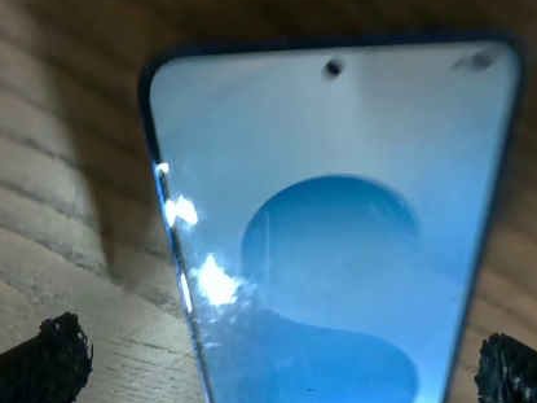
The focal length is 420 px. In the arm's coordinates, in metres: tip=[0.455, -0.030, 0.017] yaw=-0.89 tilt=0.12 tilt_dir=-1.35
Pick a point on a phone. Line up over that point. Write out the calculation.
Phone: at (326, 140)
Going straight down, the gripper lands at: (271, 299)
Offset right in the image ≈ 0.011 m
Offset up in the image ≈ 0.044 m
Image right, in the arm's axes = (cos(yaw), sin(yaw)) = (cos(-0.89), sin(-0.89)) = (0.629, -0.777)
Image up, in the arm's axes = (-sin(yaw), cos(yaw)) = (0.777, 0.629)
Move = offset right × image right + offset up × image up = 0.011 × (0.629, -0.777) + 0.044 × (0.777, 0.629) = (0.041, 0.019) m
New position = tip + move = (0.455, -0.030) + (0.041, 0.019) = (0.496, -0.011) m
Length of the move = √(0.041² + 0.019²) = 0.045 m
Lined up before moving (within 0.02 m)? 0.045 ≥ 0.02, so no
